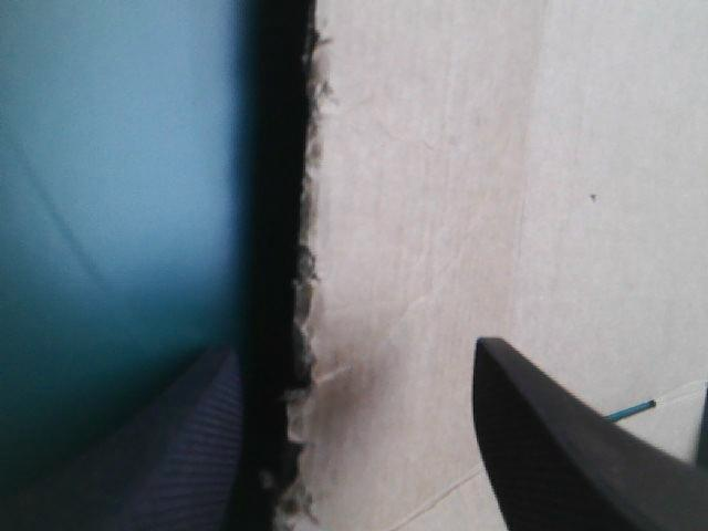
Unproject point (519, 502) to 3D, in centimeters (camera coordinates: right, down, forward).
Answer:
(2.9, 4.5, 9.4)

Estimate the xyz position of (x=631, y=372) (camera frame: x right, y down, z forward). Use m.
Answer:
(0.129, 0.061, 0.253)

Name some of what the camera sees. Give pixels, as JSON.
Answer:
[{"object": "brown box", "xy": [443, 221]}]

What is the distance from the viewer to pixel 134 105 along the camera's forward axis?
10.8cm

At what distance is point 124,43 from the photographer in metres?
0.11

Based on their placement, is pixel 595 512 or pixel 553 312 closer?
pixel 595 512

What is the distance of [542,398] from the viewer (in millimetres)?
89

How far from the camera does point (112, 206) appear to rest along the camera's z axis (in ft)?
0.35

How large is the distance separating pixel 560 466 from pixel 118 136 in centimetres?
9.4

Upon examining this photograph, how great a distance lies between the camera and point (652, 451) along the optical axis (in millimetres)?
74

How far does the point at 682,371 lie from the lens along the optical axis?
0.944ft

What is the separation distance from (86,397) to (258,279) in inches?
1.64

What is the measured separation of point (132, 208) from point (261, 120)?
0.04 meters

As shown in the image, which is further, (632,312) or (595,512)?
(632,312)

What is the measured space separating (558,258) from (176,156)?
0.491 ft

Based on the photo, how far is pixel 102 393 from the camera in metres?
0.11

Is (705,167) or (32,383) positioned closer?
(32,383)

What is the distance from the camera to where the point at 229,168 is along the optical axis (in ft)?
0.40
